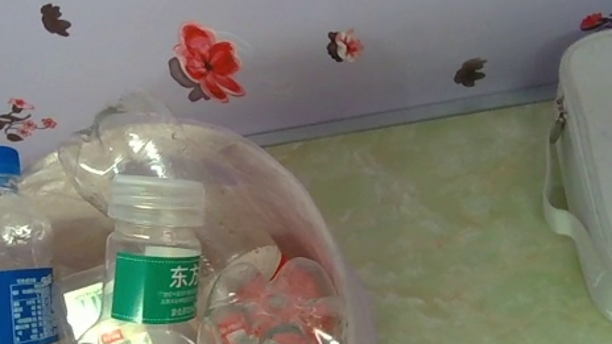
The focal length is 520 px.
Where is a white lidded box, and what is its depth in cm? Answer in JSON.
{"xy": [608, 182], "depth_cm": 38.4}
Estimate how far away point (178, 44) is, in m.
0.576
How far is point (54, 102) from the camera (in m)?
0.676
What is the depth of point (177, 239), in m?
0.210
